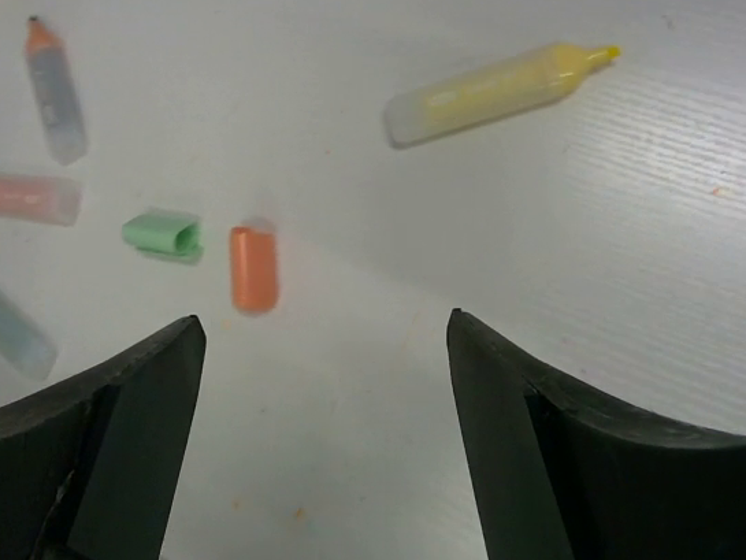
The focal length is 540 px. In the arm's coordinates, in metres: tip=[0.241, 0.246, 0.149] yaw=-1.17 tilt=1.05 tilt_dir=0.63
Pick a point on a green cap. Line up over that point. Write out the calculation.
Green cap: at (166, 236)
Going straight down, the gripper lands at: (430, 327)
Error right in the picture ≈ -0.142 m
Error up in the picture ≈ 0.052 m
Picture right, in the arm's axes = (cos(yaw), sin(yaw)) = (cos(-1.17), sin(-1.17)) = (0.390, -0.921)
Picture up, in the arm's axes = (-sin(yaw), cos(yaw)) = (0.921, 0.390)
Move = error right · picture right + error up · picture up = -0.142 · (0.390, -0.921) + 0.052 · (0.921, 0.390) = (-0.007, 0.151) m
Target = tip + move = (0.241, 0.246) + (-0.007, 0.151) = (0.234, 0.397) m
Length of the move = √((-0.007)² + 0.151²) = 0.151 m
Lined up to begin with (within 0.02 m)? 0.151 ≥ 0.02, so no
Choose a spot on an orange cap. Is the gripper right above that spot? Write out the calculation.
Orange cap: at (253, 247)
Going straight down, the gripper lands at: (430, 327)
Error right in the picture ≈ -0.088 m
Error up in the picture ≈ 0.043 m
Picture right, in the arm's axes = (cos(yaw), sin(yaw)) = (cos(-1.17), sin(-1.17)) = (0.390, -0.921)
Picture up, in the arm's axes = (-sin(yaw), cos(yaw)) = (0.921, 0.390)
Move = error right · picture right + error up · picture up = -0.088 · (0.390, -0.921) + 0.043 · (0.921, 0.390) = (0.005, 0.098) m
Target = tip + move = (0.241, 0.246) + (0.005, 0.098) = (0.246, 0.344) m
Length of the move = √(0.005² + 0.098²) = 0.098 m
Lined up (within 0.02 m)? 0.098 ≥ 0.02, so no
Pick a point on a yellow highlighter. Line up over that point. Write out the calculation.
Yellow highlighter: at (539, 75)
Going straight down, the gripper lands at: (430, 327)
Error right in the picture ≈ 0.058 m
Error up in the picture ≈ 0.111 m
Picture right, in the arm's axes = (cos(yaw), sin(yaw)) = (cos(-1.17), sin(-1.17)) = (0.390, -0.921)
Picture up, in the arm's axes = (-sin(yaw), cos(yaw)) = (0.921, 0.390)
Move = error right · picture right + error up · picture up = 0.058 · (0.390, -0.921) + 0.111 · (0.921, 0.390) = (0.125, -0.010) m
Target = tip + move = (0.241, 0.246) + (0.125, -0.010) = (0.366, 0.236) m
Length of the move = √(0.125² + (-0.010)²) = 0.125 m
Lined up to begin with (within 0.02 m)? 0.125 ≥ 0.02, so no
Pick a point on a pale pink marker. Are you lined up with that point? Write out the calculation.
Pale pink marker: at (41, 199)
Going straight down, the gripper lands at: (430, 327)
Error right in the picture ≈ -0.249 m
Error up in the picture ≈ 0.085 m
Picture right, in the arm's axes = (cos(yaw), sin(yaw)) = (cos(-1.17), sin(-1.17)) = (0.390, -0.921)
Picture up, in the arm's axes = (-sin(yaw), cos(yaw)) = (0.921, 0.390)
Move = error right · picture right + error up · picture up = -0.249 · (0.390, -0.921) + 0.085 · (0.921, 0.390) = (-0.019, 0.262) m
Target = tip + move = (0.241, 0.246) + (-0.019, 0.262) = (0.222, 0.508) m
Length of the move = √((-0.019)² + 0.262²) = 0.263 m
Lined up (within 0.02 m)? 0.263 ≥ 0.02, so no
